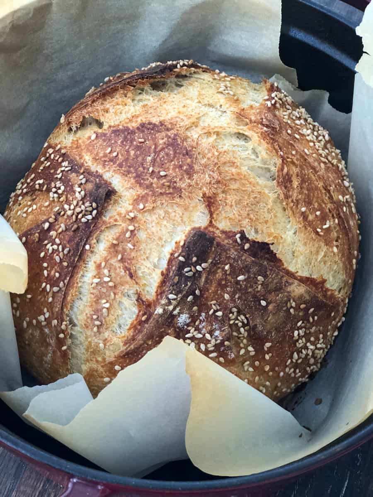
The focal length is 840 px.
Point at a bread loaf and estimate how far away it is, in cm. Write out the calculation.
Location: (184, 229)
Opposite edges: (25, 247), (353, 212)
Span in pixels = sqrt((353 - 25)^2 + (247 - 212)^2) = 330 px
True span: about 20.5 cm
Depth = focal length * true span / span in pixels = 840 * 20.5 / 330 = 52.2 cm
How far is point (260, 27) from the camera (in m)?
0.593
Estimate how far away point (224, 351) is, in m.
0.503
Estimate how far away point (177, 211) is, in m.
0.510
